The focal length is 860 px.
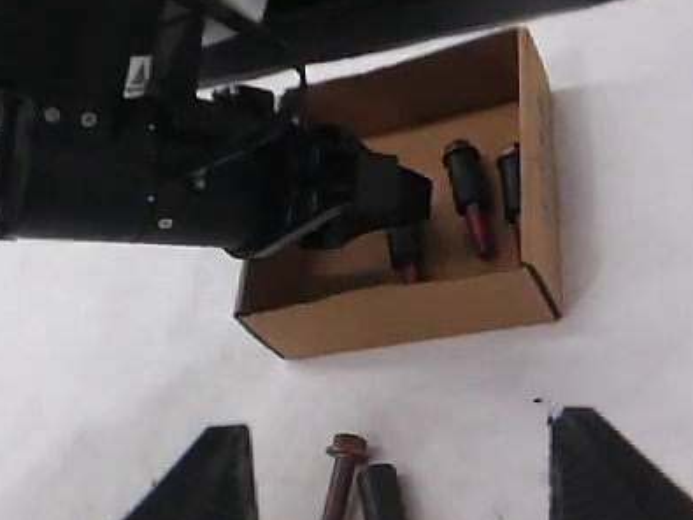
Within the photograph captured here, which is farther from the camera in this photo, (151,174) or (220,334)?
(220,334)

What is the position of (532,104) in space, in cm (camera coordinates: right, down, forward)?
(9.3, -7.8, 42.4)

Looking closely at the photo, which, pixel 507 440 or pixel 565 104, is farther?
pixel 565 104

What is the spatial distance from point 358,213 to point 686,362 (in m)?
0.159

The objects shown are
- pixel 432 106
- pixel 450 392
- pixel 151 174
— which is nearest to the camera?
pixel 151 174

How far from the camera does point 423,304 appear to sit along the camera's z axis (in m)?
0.404

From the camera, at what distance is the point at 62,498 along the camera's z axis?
0.499 metres

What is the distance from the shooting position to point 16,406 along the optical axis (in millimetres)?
560

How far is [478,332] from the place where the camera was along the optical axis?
423 millimetres

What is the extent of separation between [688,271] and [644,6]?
180 millimetres

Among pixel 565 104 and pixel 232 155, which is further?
pixel 565 104

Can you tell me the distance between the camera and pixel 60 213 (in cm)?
31.2

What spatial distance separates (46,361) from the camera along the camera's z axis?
1.871 ft

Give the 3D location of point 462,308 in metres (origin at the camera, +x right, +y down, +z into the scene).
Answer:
(0.054, 0.023, 0.401)

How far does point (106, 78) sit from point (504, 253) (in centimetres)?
22.2

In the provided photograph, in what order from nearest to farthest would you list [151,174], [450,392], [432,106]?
[151,174] → [450,392] → [432,106]

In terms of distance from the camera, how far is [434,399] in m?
0.416

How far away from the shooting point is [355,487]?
41.1 cm

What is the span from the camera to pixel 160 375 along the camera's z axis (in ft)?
1.688

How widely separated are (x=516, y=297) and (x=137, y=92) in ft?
0.611

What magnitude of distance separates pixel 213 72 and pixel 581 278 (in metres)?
0.361

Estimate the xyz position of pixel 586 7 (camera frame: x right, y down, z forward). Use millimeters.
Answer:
(145, -152, 511)

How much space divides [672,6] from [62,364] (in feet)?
1.404
